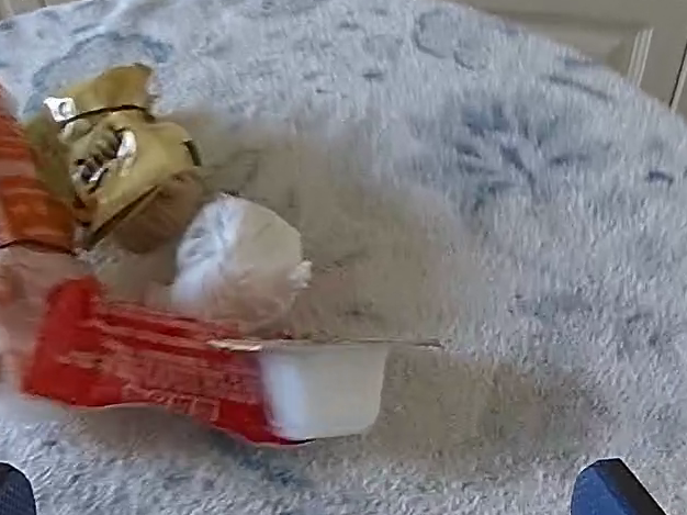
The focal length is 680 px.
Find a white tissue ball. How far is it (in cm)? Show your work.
Position in the image: (238, 259)
Opposite edges: (178, 247), (307, 280)
Apparent size = √((307 − 178)² + (280 − 247)²) = 133 px
True size ≈ 3.6 cm
Depth = focal length × true size ÷ apparent size = 680 × 3.6 ÷ 133 = 18.4 cm
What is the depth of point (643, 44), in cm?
67.8
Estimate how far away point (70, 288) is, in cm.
16.8
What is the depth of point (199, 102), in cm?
26.4
